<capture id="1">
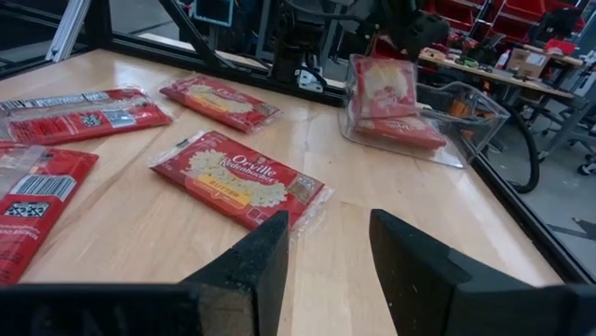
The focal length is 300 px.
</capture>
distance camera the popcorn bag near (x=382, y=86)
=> about 468 mm
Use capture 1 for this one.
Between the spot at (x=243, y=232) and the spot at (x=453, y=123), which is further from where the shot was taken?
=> the spot at (x=453, y=123)
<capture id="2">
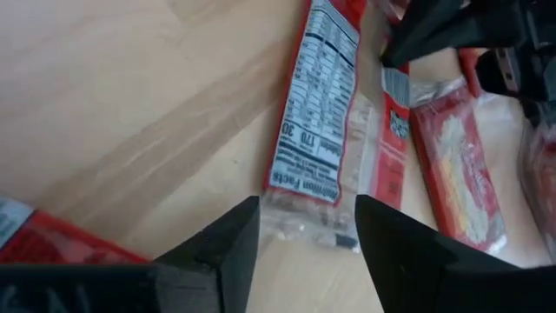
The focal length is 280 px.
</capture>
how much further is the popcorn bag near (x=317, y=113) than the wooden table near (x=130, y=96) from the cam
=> about 45 mm
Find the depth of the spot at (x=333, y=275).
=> about 152 mm
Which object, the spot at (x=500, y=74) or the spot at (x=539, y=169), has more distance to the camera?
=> the spot at (x=539, y=169)
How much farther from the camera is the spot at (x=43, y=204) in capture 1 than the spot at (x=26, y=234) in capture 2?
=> 162 mm
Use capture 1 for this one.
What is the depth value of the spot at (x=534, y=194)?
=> about 2453 mm
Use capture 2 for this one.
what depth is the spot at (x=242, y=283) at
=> about 79 mm
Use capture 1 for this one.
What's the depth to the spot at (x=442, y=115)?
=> about 463 mm
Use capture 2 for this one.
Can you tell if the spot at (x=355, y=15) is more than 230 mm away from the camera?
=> no
